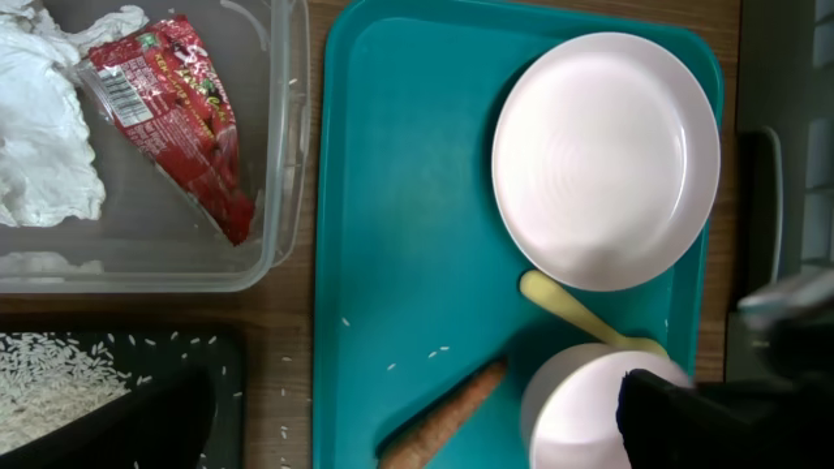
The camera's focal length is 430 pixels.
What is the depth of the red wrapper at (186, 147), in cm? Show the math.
Actual size ≈ 13.1 cm
Edges: (133, 34), (231, 241)
Size in pixels = √((231 - 133)² + (241 - 34)²) = 229 px
Distance from the camera = focal length × actual size / size in pixels = 430 × 13.1 / 229 = 24.6 cm
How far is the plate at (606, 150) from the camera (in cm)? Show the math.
Actual size ≈ 18.7 cm
Edges: (606, 33), (606, 289)
Size in pixels = 289 - 33 = 256 px
Distance from the camera = focal length × actual size / size in pixels = 430 × 18.7 / 256 = 31.4 cm
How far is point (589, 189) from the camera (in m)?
0.326
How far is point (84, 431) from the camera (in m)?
0.062
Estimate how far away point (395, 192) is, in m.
0.301
